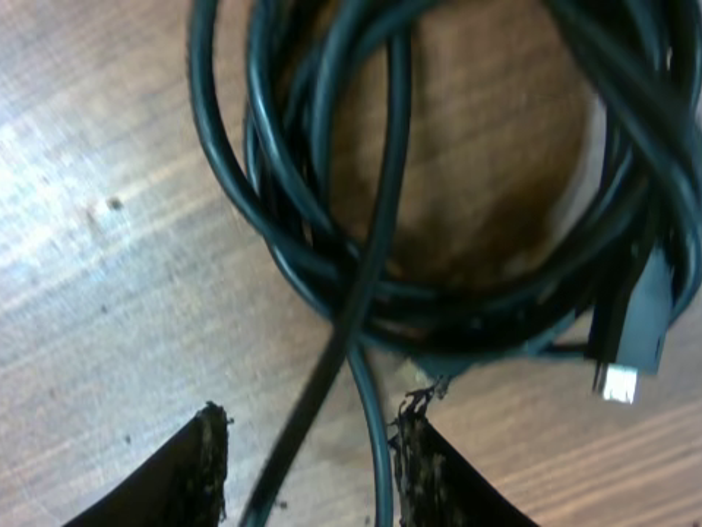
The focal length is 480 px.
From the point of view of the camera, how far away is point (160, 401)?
0.14 metres

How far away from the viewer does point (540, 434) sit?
0.528ft

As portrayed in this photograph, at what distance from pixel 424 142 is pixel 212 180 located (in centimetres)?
5.6

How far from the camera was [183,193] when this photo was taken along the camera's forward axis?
123 millimetres

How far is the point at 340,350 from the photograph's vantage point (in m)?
0.13

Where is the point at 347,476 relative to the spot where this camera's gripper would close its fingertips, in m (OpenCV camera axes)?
(0.006, 0.038, 0.064)

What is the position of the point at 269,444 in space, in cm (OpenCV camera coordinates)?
(-2.6, 5.8, 15.2)

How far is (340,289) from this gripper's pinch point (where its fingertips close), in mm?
37

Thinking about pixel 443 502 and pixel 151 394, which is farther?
pixel 151 394

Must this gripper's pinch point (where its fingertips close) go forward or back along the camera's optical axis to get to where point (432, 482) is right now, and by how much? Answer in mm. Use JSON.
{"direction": "back", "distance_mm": 24}

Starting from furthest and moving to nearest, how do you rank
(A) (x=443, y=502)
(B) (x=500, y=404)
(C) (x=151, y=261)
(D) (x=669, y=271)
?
(B) (x=500, y=404)
(C) (x=151, y=261)
(D) (x=669, y=271)
(A) (x=443, y=502)

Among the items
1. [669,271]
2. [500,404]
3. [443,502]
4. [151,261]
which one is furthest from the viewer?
[500,404]

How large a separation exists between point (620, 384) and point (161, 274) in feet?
0.39

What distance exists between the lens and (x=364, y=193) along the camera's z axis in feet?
0.42

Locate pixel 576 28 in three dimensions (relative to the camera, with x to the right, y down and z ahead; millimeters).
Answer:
(48, -50, 103)

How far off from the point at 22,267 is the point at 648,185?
0.16 metres

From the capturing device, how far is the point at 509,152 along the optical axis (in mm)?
128

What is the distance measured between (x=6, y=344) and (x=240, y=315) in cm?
6.9

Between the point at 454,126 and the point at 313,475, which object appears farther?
the point at 313,475

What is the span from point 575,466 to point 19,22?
20.9cm

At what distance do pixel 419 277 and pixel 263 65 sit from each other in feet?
0.23

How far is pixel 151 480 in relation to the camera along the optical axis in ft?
0.20

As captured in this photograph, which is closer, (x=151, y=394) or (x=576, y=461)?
(x=151, y=394)

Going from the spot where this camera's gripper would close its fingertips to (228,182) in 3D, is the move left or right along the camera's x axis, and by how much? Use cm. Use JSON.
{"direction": "left", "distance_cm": 2.1}

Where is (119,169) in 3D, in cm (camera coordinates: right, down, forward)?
(-6.0, -2.4, 11.9)

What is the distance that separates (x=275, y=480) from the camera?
0.511 feet

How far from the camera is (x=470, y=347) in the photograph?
0.12 metres
